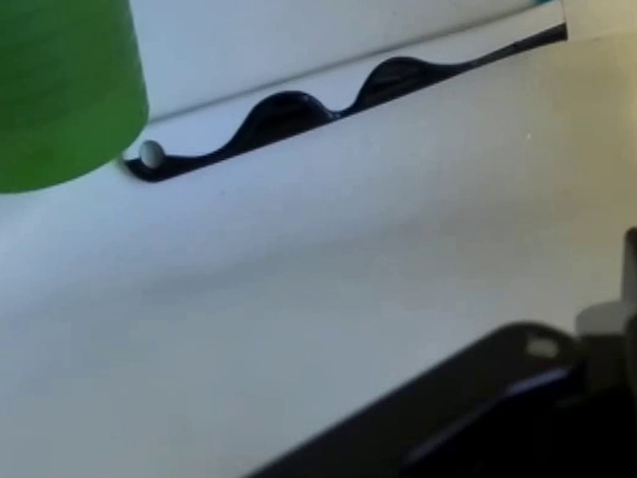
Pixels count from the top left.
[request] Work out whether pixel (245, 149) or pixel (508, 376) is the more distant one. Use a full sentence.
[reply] Out of pixel (245, 149) and pixel (508, 376), the one further from the camera is pixel (245, 149).
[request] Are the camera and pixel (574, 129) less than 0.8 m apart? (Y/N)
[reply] Y.
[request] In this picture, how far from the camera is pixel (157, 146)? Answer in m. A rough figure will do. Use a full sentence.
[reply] Pixel (157, 146) is at a depth of 0.31 m.
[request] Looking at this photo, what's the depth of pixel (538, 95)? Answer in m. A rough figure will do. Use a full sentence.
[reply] The photo places pixel (538, 95) at a depth of 0.34 m.
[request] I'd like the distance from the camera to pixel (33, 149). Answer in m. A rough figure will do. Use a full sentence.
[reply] From the viewpoint of this photo, pixel (33, 149) is 0.24 m away.
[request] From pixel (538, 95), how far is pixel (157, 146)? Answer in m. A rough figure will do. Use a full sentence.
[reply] The real-world distance between pixel (538, 95) and pixel (157, 146) is approximately 0.14 m.
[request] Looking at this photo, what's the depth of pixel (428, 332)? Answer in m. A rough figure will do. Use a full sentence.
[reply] The distance from the camera to pixel (428, 332) is 0.37 m.
